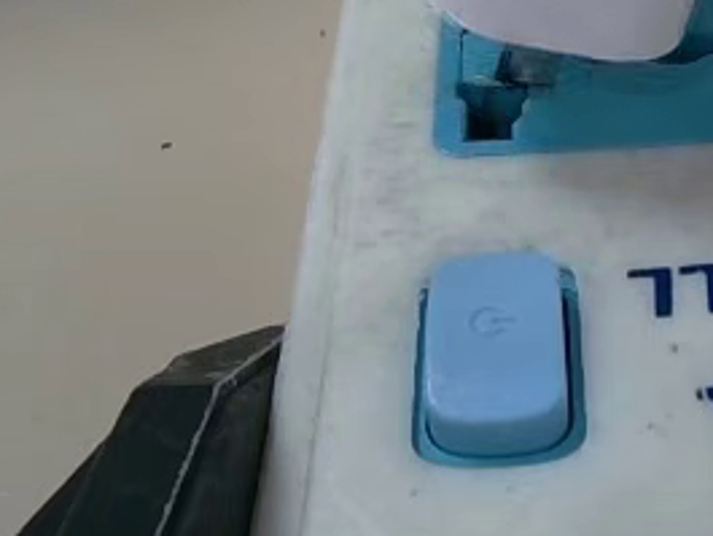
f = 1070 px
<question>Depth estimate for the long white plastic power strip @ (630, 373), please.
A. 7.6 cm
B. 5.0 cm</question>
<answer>A. 7.6 cm</answer>
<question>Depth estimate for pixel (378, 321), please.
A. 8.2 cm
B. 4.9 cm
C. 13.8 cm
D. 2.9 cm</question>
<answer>A. 8.2 cm</answer>
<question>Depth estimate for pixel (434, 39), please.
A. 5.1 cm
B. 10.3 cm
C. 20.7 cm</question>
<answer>B. 10.3 cm</answer>
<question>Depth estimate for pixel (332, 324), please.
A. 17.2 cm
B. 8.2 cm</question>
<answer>B. 8.2 cm</answer>
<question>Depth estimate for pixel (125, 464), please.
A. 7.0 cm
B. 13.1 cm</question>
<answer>A. 7.0 cm</answer>
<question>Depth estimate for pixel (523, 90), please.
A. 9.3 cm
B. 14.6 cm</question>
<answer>A. 9.3 cm</answer>
